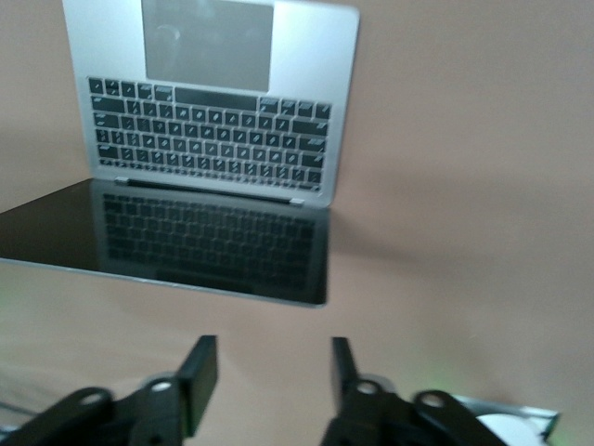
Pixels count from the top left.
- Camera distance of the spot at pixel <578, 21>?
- It's roughly 34.6 centimeters from the lens.
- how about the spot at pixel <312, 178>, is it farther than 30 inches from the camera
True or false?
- False
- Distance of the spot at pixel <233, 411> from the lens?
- Estimated at 60.8 centimeters.
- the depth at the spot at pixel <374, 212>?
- Approximately 44.2 centimeters.
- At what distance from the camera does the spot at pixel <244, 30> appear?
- 36.5 centimeters or so.
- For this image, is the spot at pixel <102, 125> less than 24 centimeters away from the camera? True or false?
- False
